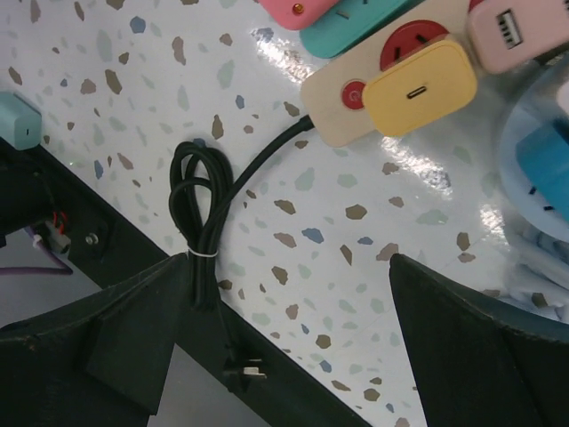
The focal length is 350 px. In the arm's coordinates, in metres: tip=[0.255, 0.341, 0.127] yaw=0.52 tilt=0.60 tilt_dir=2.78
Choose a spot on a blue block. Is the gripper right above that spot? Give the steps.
Blue block: pixel (20, 120)
Where the gripper would land: (356, 180)
Error right in the image ≈ -0.334 m
Error up in the image ≈ 0.026 m
Image right, in the arm's axes = (cos(yaw), sin(yaw)) = (cos(0.52), sin(0.52)) = (0.868, 0.497)
Image up, in the arm's axes = (-sin(yaw), cos(yaw)) = (-0.497, 0.868)
Move = error right × image right + error up × image up = -0.334 × (0.868, 0.497) + 0.026 × (-0.497, 0.868) = (-0.303, -0.143) m
New position = tip + move = (0.255, 0.341) + (-0.303, -0.143) = (-0.048, 0.198) m
Distance to move = √((-0.303)² + (-0.143)²) = 0.335 m
Lined up (within 0.02 m)? 0.335 ≥ 0.02, so no
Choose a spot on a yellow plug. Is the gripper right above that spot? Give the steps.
Yellow plug: pixel (433, 84)
Where the gripper would land: (356, 180)
Error right in the image ≈ 0.046 m
Error up in the image ≈ 0.070 m
Image right, in the arm's axes = (cos(yaw), sin(yaw)) = (cos(0.52), sin(0.52)) = (0.868, 0.497)
Image up, in the arm's axes = (-sin(yaw), cos(yaw)) = (-0.497, 0.868)
Move = error right × image right + error up × image up = 0.046 × (0.868, 0.497) + 0.070 × (-0.497, 0.868) = (0.005, 0.084) m
New position = tip + move = (0.255, 0.341) + (0.005, 0.084) = (0.260, 0.425) m
Distance to move = √(0.005² + 0.084²) = 0.084 m
Lined up (within 0.02 m)? 0.084 ≥ 0.02, so no
